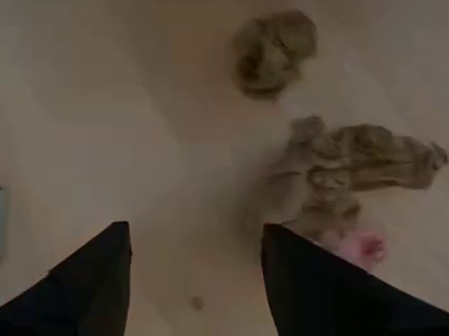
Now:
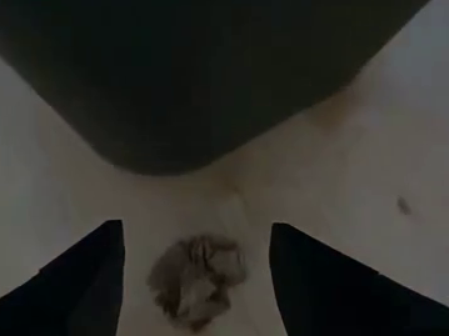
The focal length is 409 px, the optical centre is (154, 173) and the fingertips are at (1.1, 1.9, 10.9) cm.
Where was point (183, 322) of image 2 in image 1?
[250, 93]
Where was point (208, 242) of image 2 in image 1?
[281, 21]
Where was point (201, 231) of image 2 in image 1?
[275, 11]
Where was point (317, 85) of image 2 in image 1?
out of view
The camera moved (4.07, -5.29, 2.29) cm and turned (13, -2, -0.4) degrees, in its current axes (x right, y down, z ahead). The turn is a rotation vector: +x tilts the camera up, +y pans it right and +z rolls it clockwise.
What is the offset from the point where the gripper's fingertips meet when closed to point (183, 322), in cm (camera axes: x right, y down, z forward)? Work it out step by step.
Match in image 1: (250, 93)
Lens distortion: small
Without the rotation = (250, 93) rotated by (-13, 2, 0.4) degrees = (264, 187)
Shift in y = 187 - 322 = -135 px
Pixels from centre = 187 - 173 = 14 px
Depth = (focal length × move down - pixels from centre × move ahead) / shift = (409 × (-5.29) - 14 × 2.29) / (-135) = (-2163.61 - 32.06) / (-135) = -2195.67 / (-135) = 16.3 cm
Right of the camera = (x - centre x) × depth / focal length = (183 - 154) × 16.3 / 409 = 1.2 cm
Down from the camera = (y - centre y) × depth / focal length = (322 - 173) × 16.3 / 409 = 5.9 cm
From the fingertips = (right, down, depth) - fingertips = (1.2, 5.9, 16.3) - (1.1, 1.9, 10.9) = (0.1, 4.0, 5.4) cm
Between the fingers? no
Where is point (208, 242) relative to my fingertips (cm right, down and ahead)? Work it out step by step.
Match in image 1: (281, 21)
Lens distortion: small
Without the rotation = (281, 21) rotated by (-13, 2, 0.4) degrees = (290, 120)
Shift in y = 120 - 242 = -122 px
Pixels from centre = 120 - 173 = -53 px
Depth = (focal length × move down - pixels from centre × move ahead) / shift = (409 × (-5.29) - (-53) × 2.29) / (-122) = (-2163.61 - (-121.37)) / (-122) = -2042.24 / (-122) = 16.7 cm
Right of the camera = (x - centre x) × depth / focal length = (208 - 154) × 16.7 / 409 = 2.2 cm
Down from the camera = (y - centre y) × depth / focal length = (242 - 173) × 16.7 / 409 = 2.8 cm
From the fingertips = (right, down, depth) - fingertips = (2.2, 2.8, 16.7) - (1.1, 1.9, 10.9) = (1.1, 0.9, 5.8) cm
Between the fingers? no
